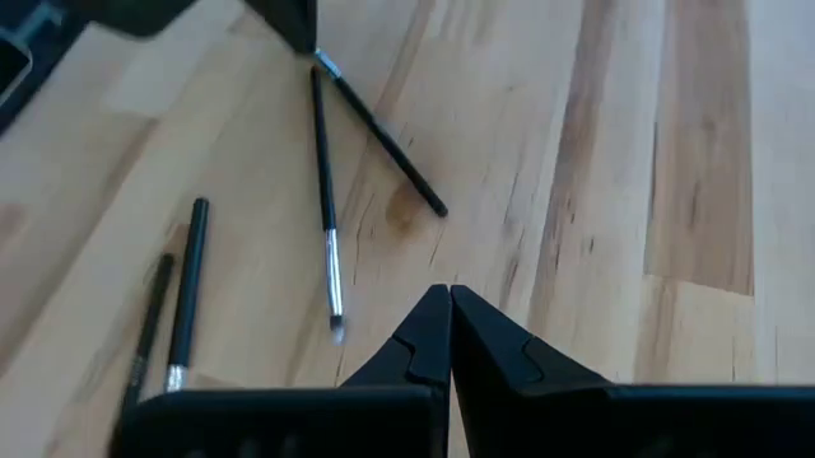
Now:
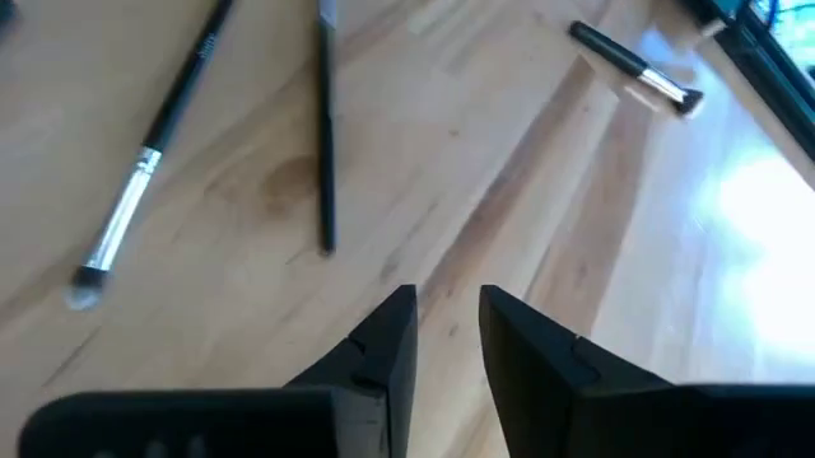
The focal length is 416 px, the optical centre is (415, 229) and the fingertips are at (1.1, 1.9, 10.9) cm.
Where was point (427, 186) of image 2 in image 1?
[507, 142]
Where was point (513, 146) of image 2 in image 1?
[571, 68]
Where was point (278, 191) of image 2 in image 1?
[399, 215]
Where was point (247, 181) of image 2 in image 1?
[377, 219]
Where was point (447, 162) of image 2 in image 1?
[515, 115]
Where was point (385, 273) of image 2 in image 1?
[508, 228]
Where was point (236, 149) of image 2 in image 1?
[360, 201]
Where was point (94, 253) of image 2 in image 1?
[333, 306]
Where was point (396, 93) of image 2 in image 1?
[445, 90]
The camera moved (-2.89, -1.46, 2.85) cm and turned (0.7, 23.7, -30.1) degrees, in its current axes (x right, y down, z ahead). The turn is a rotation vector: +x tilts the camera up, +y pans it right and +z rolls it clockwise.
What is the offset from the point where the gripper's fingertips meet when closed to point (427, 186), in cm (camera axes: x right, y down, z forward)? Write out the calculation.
Same point in image 1: (507, 142)
Lens distortion: small
With the camera's turn undone = (507, 142) rotated by (-0.7, -23.7, 30.1) degrees = (370, 162)
Parallax in x = 370 - 427 = -57 px
Pixels from centre = 370 - 415 = -45 px
Depth = (focal length * move right - pixels from centre * move ahead) / parallax = (416 * (-2.89) - (-45) * 2.85) / (-57) = (-1202.24 - (-128.25)) / (-57) = -1073.99 / (-57) = 18.8 cm
Right of the camera = (x - centre x) * depth / focal length = (427 - 415) * 18.8 / 416 = 0.5 cm
Down from the camera = (y - centre y) * depth / focal length = (186 - 229) * 18.8 / 416 = -1.9 cm
From the fingertips = (right, down, depth) - fingertips = (0.5, -1.9, 18.8) - (1.1, 1.9, 10.9) = (-0.6, -3.8, 7.9) cm
Would closing now pinch that exact spot? no
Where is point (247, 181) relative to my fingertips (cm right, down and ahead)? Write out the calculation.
Same point in image 1: (377, 219)
Lens distortion: small
With the camera's turn undone = (377, 219) rotated by (-0.7, -23.7, 30.1) degrees = (205, 154)
Parallax in x = 205 - 247 = -42 px
Pixels from centre = 205 - 415 = -210 px
Depth = (focal length * move right - pixels from centre * move ahead) / parallax = (416 * (-2.89) - (-210) * 2.85) / (-42) = (-1202.24 - (-598.5)) / (-42) = -603.74 / (-42) = 14.4 cm
Right of the camera = (x - centre x) * depth / focal length = (247 - 415) * 14.4 / 416 = -5.8 cm
Down from the camera = (y - centre y) * depth / focal length = (181 - 229) * 14.4 / 416 = -1.7 cm
From the fingertips = (right, down, depth) - fingertips = (-5.8, -1.7, 14.4) - (1.1, 1.9, 10.9) = (-6.9, -3.6, 3.5) cm
Would closing now pinch that exact spot? no
